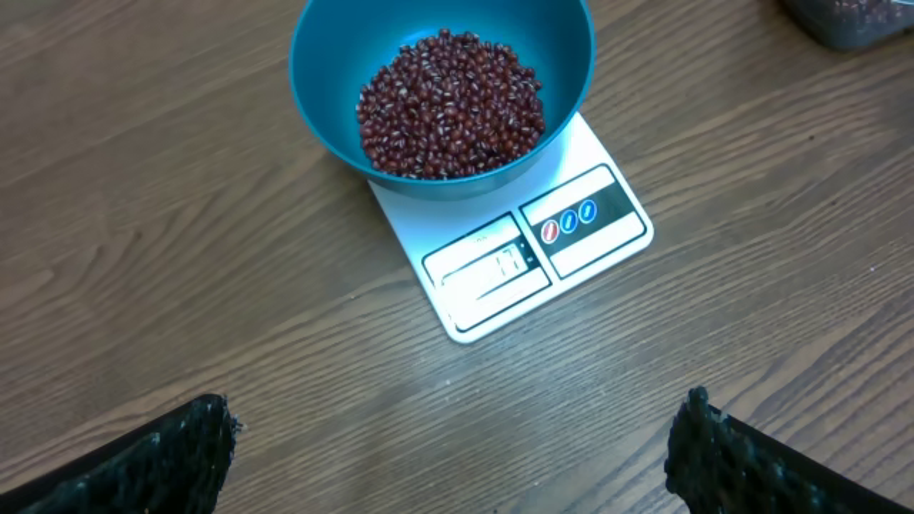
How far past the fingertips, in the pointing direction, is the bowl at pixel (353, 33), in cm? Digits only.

26.1

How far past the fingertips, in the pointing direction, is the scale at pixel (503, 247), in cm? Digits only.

20.6

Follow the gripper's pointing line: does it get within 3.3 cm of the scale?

no

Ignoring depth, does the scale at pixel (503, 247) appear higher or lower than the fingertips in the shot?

higher

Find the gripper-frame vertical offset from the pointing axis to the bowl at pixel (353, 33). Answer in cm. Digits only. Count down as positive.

-7.1

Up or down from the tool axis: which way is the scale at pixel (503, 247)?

down

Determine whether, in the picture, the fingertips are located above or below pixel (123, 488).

above

